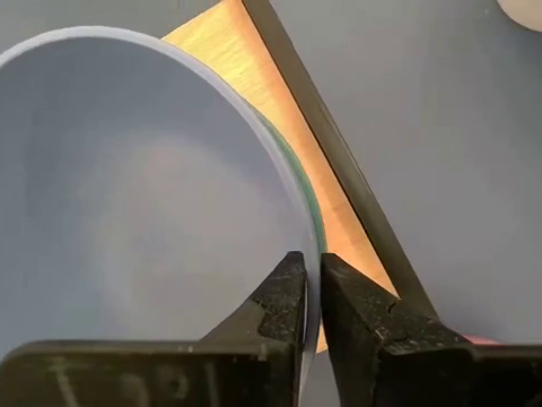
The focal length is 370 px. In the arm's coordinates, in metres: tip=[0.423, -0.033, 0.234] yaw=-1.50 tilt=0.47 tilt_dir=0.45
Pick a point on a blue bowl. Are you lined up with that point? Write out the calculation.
Blue bowl: pixel (117, 214)
Going straight down, the gripper lands at: (334, 243)
Offset right in the picture: about -0.080 m
Offset up in the picture: about 0.018 m
Picture right, in the arm's axes = (cos(yaw), sin(yaw)) = (cos(-1.50), sin(-1.50)) = (0.071, -0.997)
Picture up, in the arm's axes = (-sin(yaw), cos(yaw)) = (0.997, 0.071)
Move = offset right * picture right + offset up * picture up = -0.080 * (0.071, -0.997) + 0.018 * (0.997, 0.071) = (0.012, 0.081) m
Target = tip + move = (0.423, -0.033) + (0.012, 0.081) = (0.435, 0.048) m
Length of the move = sqrt(0.012^2 + 0.081^2) = 0.082 m
Lined up (within 0.02 m)? 0.082 >= 0.02, so no
